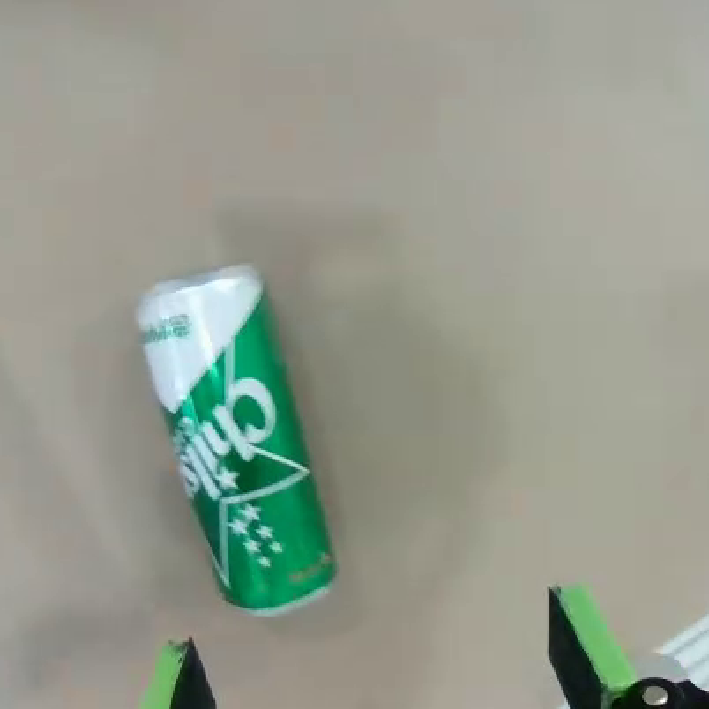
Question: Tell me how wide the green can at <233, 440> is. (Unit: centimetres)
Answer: 5.0 cm

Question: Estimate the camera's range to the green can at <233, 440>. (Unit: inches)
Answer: 8.9 in

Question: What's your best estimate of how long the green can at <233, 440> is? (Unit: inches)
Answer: 5.2 in

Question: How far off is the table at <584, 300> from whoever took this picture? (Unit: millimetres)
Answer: 288 mm

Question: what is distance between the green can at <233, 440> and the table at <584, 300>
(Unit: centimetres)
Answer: 17.9 cm

